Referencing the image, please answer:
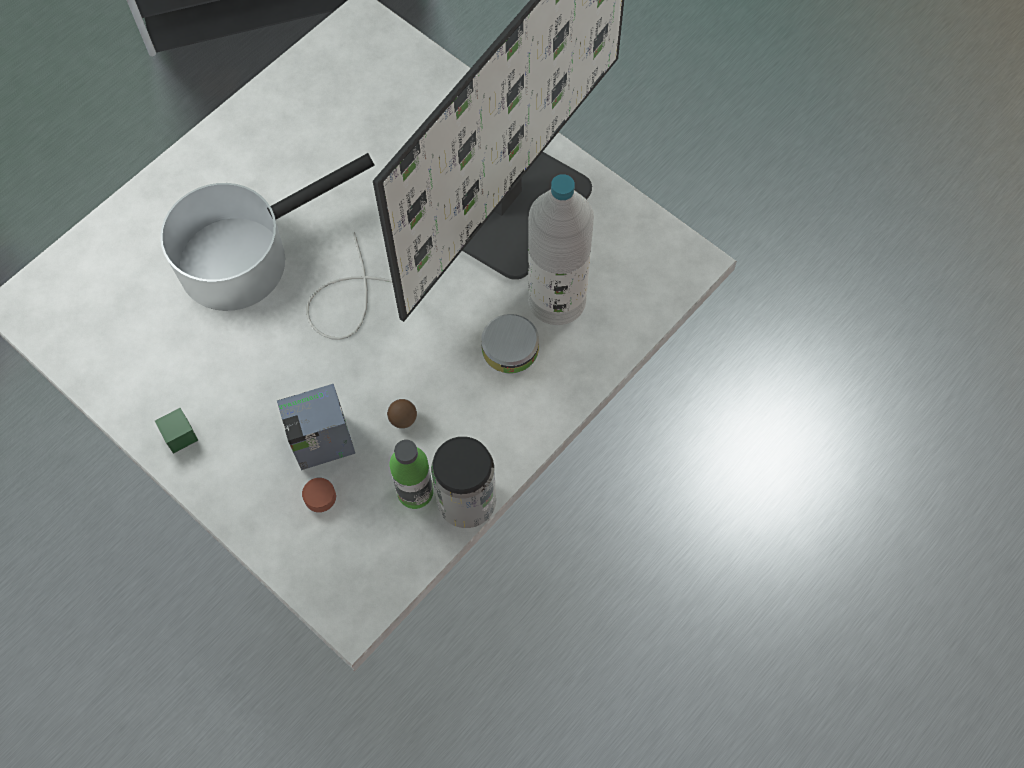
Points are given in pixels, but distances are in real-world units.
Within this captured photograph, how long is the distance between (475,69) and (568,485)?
1.364 m

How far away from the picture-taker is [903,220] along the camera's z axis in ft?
9.948

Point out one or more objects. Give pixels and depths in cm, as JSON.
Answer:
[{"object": "jar", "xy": [464, 482], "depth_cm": 161.7}]

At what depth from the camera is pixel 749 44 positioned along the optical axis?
10.697 feet

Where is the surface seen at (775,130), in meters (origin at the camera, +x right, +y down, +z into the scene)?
(0.663, -0.638, 3.146)

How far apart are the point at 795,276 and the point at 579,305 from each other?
126.5 cm

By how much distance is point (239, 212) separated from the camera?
1943 mm

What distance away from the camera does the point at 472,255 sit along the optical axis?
1923 millimetres

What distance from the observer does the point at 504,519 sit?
2.724m

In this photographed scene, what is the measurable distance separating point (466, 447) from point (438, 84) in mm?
725

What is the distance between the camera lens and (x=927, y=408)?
2824 millimetres

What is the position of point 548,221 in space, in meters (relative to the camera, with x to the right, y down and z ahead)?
(0.048, -0.215, 1.653)

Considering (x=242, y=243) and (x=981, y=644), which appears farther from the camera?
(x=981, y=644)

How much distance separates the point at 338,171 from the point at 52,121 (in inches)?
64.57

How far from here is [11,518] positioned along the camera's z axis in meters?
2.735

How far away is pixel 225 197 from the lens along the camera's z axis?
1908 millimetres

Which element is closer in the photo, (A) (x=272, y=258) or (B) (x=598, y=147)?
(A) (x=272, y=258)

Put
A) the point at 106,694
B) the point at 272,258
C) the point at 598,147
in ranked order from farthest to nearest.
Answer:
the point at 598,147
the point at 106,694
the point at 272,258
